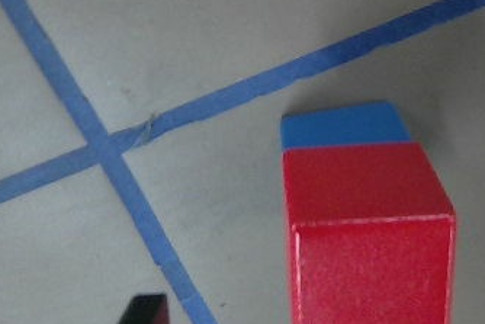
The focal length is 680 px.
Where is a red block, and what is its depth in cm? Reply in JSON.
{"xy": [369, 208], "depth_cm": 20.1}
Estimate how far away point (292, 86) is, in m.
0.280
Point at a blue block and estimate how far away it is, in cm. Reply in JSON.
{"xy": [366, 124], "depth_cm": 27.0}
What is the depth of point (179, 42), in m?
0.269
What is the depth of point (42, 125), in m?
0.276
